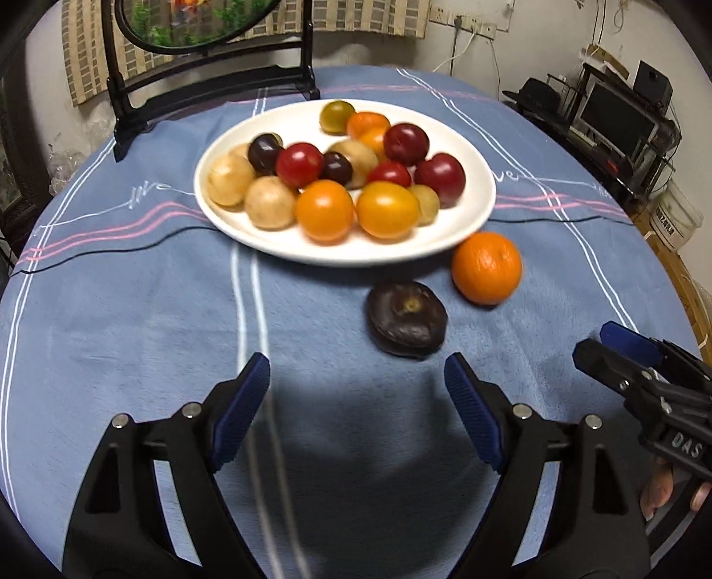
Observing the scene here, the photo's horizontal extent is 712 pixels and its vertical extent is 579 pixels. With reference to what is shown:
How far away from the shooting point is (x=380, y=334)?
13.1 centimetres

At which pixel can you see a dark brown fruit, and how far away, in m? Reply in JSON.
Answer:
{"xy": [407, 318], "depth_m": 0.136}

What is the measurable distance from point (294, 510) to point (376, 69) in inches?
27.88

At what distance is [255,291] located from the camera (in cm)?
15.5

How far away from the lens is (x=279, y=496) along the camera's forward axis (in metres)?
0.097

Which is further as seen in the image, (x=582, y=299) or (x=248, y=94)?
(x=248, y=94)

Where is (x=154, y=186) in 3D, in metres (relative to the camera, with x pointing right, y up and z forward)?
(-0.193, 0.092, 0.198)

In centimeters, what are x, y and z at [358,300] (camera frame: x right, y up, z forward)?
(0.2, -1.1, 16.2)

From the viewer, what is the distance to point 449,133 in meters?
0.248

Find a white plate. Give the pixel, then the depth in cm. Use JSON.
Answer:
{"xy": [471, 222], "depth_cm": 16.6}

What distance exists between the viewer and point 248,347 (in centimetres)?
14.1

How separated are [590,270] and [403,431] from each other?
23.1 centimetres

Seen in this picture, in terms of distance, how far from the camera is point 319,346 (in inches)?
5.71

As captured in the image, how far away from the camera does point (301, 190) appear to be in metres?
0.170

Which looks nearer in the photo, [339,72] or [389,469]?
[389,469]

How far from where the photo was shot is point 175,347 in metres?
0.134

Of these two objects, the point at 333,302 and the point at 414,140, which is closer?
the point at 333,302

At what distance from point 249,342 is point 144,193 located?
0.656 feet

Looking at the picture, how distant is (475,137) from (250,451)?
0.398m
